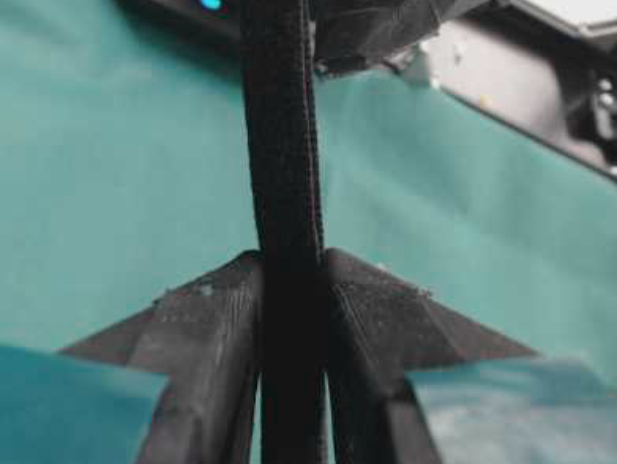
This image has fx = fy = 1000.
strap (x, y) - [286, 262]
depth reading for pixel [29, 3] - 54 cm
